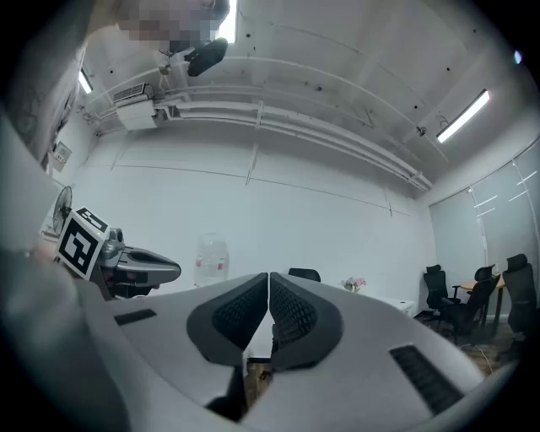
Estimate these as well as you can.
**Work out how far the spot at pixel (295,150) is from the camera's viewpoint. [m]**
It's 1.834 m away.

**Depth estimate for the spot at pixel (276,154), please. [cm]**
173.6 cm, roughly.

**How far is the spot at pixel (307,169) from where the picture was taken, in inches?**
It's 68.3 in away.

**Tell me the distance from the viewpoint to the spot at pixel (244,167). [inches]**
About 62.1 in from the camera.

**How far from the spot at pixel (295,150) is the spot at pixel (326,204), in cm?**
approx 95.3 cm

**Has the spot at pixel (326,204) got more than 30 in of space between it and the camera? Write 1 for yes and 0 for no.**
1

